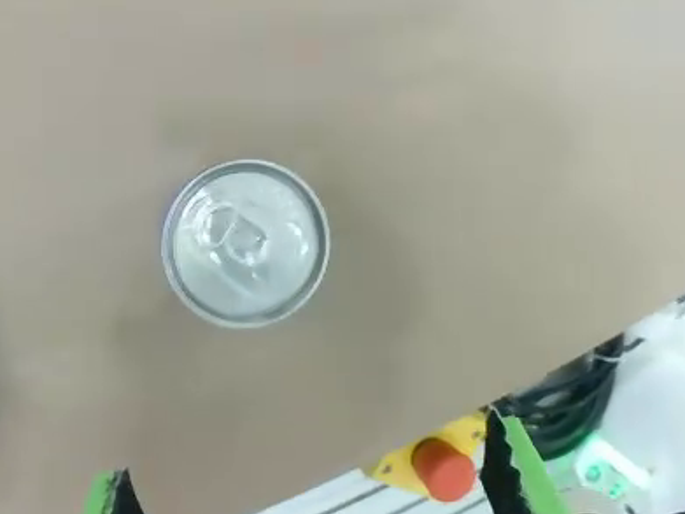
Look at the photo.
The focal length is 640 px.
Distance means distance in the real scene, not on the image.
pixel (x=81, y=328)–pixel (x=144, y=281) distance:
4.1 centimeters.
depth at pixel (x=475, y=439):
46.0 centimeters.
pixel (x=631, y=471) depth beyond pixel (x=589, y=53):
13.9 centimeters.
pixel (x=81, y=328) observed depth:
30.2 centimeters.
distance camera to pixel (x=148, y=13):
29.5 centimeters.
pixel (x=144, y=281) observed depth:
30.9 centimeters.
